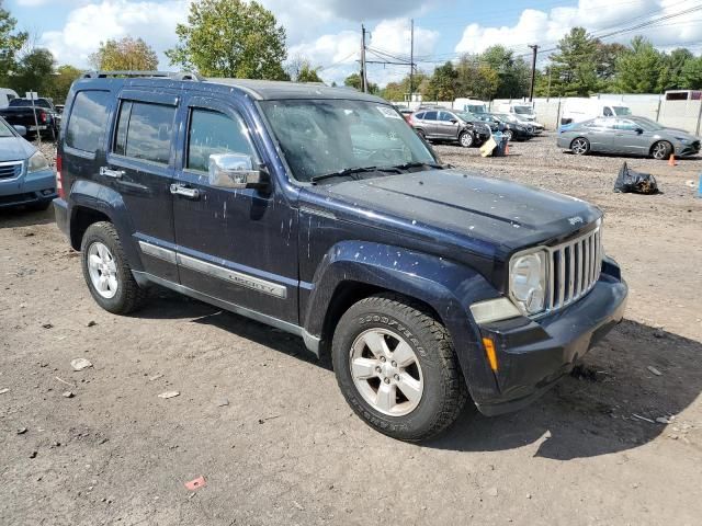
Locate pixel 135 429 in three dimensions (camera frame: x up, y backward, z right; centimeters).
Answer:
(-99, -347, -128)

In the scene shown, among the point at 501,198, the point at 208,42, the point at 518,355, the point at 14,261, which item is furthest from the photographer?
the point at 208,42

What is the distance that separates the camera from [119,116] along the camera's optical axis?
4766mm

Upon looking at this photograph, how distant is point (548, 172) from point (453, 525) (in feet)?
46.8

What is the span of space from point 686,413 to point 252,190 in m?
3.07

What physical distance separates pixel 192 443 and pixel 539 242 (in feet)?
7.26

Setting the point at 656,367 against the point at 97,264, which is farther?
the point at 97,264

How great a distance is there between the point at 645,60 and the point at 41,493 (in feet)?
275

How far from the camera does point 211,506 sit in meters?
2.80

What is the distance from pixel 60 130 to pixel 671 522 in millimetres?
5497

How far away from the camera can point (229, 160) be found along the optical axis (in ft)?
11.3

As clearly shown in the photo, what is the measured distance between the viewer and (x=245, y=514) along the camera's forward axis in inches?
108

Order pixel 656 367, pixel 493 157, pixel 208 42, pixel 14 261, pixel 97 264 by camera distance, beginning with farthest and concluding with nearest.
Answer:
pixel 208 42, pixel 493 157, pixel 14 261, pixel 97 264, pixel 656 367

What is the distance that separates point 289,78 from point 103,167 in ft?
154

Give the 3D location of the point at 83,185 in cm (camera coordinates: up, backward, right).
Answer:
(67, -504, -231)

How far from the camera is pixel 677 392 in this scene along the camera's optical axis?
12.8 ft

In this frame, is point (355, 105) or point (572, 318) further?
point (355, 105)

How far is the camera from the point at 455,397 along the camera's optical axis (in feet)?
9.95

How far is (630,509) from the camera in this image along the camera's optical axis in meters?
2.79

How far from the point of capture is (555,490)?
2.92 m

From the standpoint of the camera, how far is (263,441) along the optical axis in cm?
336

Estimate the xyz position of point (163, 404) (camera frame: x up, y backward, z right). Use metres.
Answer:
(-0.91, -3.75, -1.20)

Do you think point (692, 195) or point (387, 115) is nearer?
point (387, 115)
